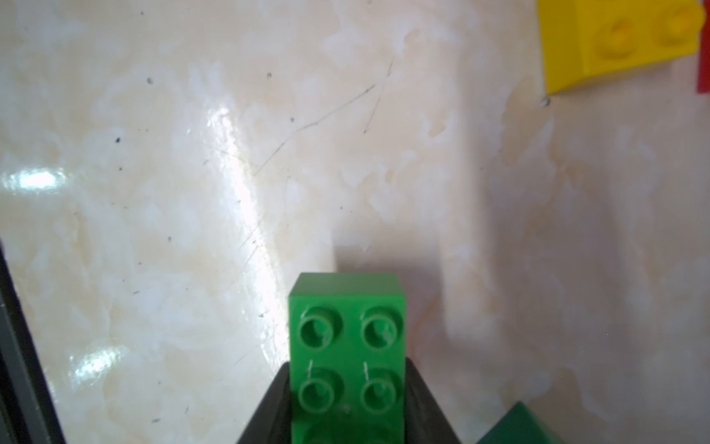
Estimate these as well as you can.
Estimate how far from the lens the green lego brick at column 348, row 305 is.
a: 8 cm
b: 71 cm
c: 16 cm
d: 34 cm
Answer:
a
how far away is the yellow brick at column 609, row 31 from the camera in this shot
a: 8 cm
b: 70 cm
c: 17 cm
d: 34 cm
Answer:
a
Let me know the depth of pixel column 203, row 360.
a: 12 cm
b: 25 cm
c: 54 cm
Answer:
a
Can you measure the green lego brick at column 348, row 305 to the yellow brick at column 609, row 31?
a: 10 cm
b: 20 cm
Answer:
a
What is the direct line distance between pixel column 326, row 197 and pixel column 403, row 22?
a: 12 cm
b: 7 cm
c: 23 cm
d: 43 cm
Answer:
b
